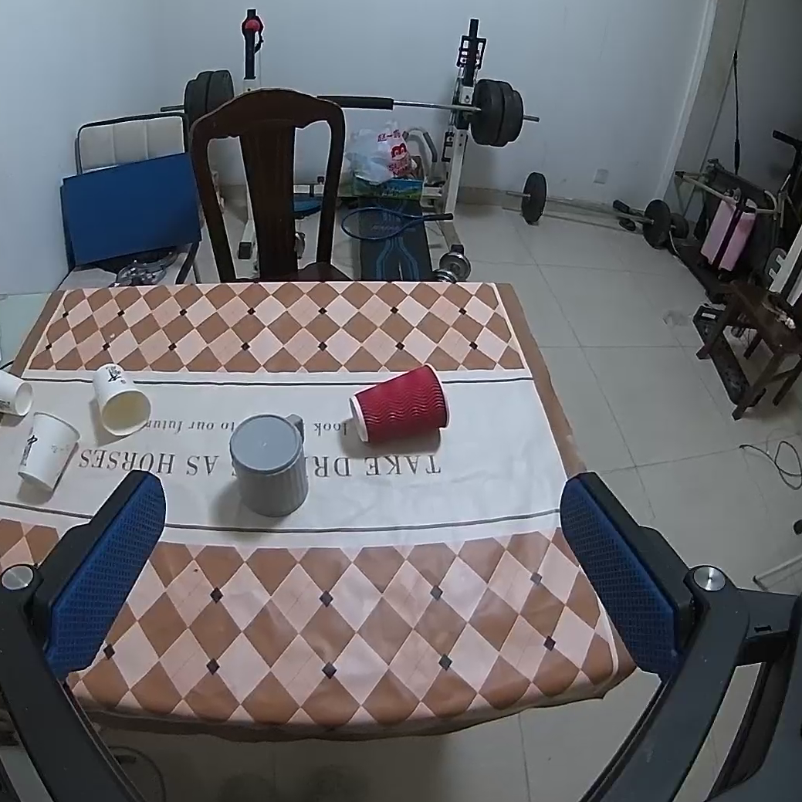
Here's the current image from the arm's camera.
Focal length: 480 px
Query: Would a person facing the camera see the red ribbed paper cup to the right of the grey mug?
(a) yes
(b) no
Result: b
Query: A bar sliding in from the left side of the image would reach which one last, the red ribbed paper cup or the grey mug?
(a) the red ribbed paper cup
(b) the grey mug
Result: a
